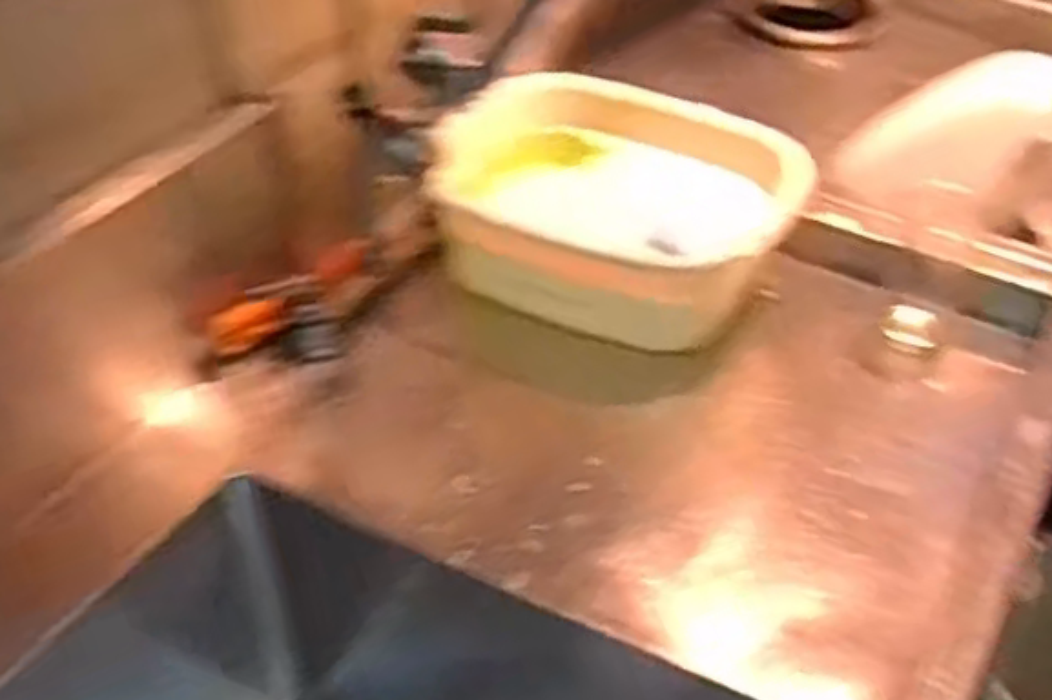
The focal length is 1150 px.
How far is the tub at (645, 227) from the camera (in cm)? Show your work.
Endpoints: (431, 131), (786, 235)
Actual size ≈ 36.5 cm
Size in pixels = √((786 - 431)² + (235 - 131)²) = 370 px
Depth = focal length × actual size / size in pixels = 1150 × 36.5 / 370 = 113.4 cm
